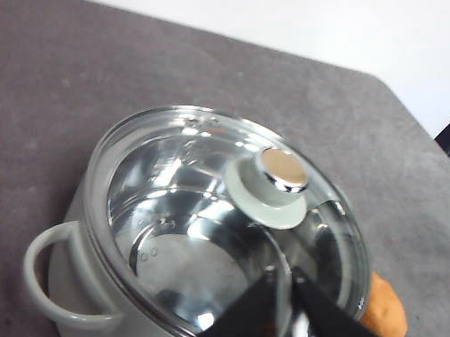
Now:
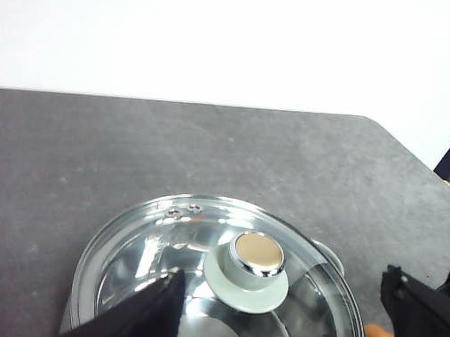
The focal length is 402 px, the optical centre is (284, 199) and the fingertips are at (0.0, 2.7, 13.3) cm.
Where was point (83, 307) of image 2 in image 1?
[97, 195]
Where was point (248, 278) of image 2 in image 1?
[271, 190]
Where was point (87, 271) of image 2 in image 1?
[102, 162]
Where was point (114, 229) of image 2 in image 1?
[133, 125]
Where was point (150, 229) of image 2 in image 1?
[168, 135]
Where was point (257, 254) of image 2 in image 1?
[282, 169]
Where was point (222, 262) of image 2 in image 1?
[244, 174]
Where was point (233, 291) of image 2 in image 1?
[254, 203]
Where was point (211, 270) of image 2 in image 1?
[232, 180]
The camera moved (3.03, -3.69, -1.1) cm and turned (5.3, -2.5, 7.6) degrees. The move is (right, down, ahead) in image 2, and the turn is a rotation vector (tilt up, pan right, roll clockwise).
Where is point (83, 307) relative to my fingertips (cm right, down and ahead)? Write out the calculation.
Same point in image 1: (97, 195)
Lens distortion: small
Without the rotation = (97, 195) rotated by (-5.3, 2.5, -7.6) degrees = (120, 255)
Parallax in y = 255 - 307 = -52 px
Pixels from centre = 255 - 199 = 56 px
Depth = (focal length * move down - pixels from centre * move ahead) / parallax = (402 * (-3.69) - 56 * (-1.1)) / (-52) = (-1483.38 - (-61.6)) / (-52) = -1421.78 / (-52) = 27.3 cm
Right of the camera: about -13.5 cm
Down from the camera: about 7.3 cm
From the fingertips = (right, down, depth) - fingertips = (-13.5, 7.3, 27.3) - (0.0, 2.7, 13.3) = (-13.5, 4.6, 14.0) cm
Between the fingers? no
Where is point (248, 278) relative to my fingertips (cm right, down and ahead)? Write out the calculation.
Same point in image 1: (271, 190)
Lens distortion: small
Without the rotation = (271, 190) rotated by (-5.3, 2.5, -7.6) degrees = (290, 228)
Parallax in y = 228 - 278 = -50 px
Pixels from centre = 228 - 199 = 29 px
Depth = (focal length * move down - pixels from centre * move ahead) / parallax = (402 * (-3.69) - 29 * (-1.1)) / (-50) = (-1483.38 - (-31.9)) / (-50) = -1451.48 / (-50) = 29.0 cm
Right of the camera = (x - centre x) * depth / focal length = (248 - 284) * 29.0 / 402 = -2.6 cm
Down from the camera = (y - centre y) * depth / focal length = (278 - 199) * 29.0 / 402 = 5.7 cm
From the fingertips = (right, down, depth) - fingertips = (-2.6, 5.7, 29.0) - (0.0, 2.7, 13.3) = (-2.6, 3.0, 15.7) cm
Between the fingers? no
